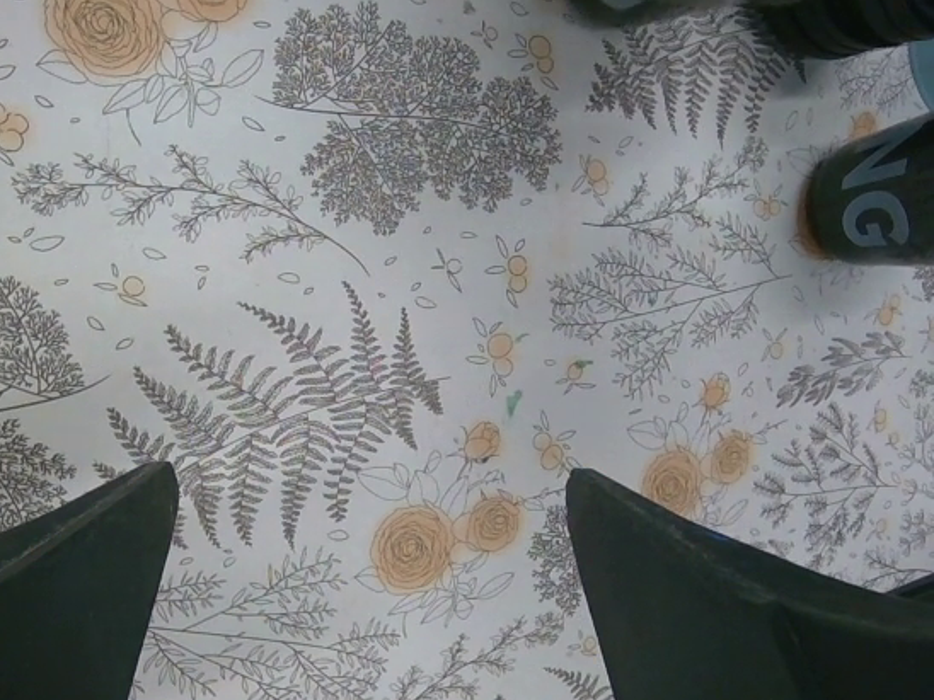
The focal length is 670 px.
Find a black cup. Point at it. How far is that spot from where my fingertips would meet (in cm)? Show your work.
Where the fingertips would meet: pixel (369, 482), depth ≈ 14.9 cm
Black cup: pixel (871, 191), depth ≈ 31.7 cm
Forward = object depth - fingertip depth = 31.7 - 14.9 = 16.8 cm
Right of the fingertips ≈ 24.0 cm
Down from the fingertips ≈ -11.9 cm
Straight-line distance = √(forward² + right² + down²) = √(16.8² + 24.0² + (-11.9)²) = 31.6 cm
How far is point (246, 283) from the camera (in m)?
0.26
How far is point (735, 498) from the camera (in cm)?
36.4
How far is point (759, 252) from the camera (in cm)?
35.0
